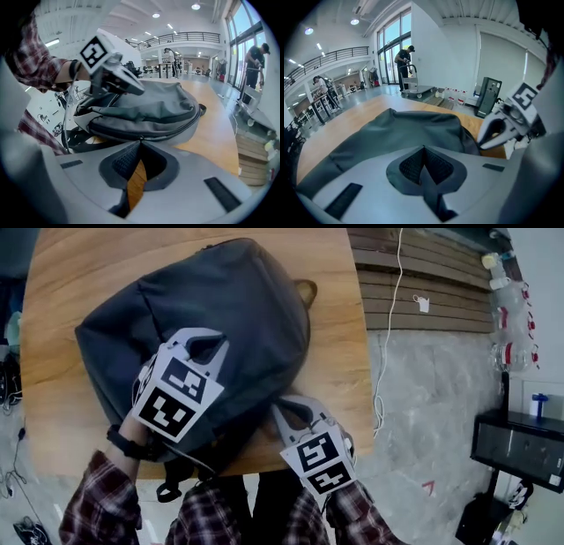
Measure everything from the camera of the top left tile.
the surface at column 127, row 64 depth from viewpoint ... 3.17 meters
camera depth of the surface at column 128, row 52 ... 3.53 meters
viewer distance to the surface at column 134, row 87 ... 0.17 meters
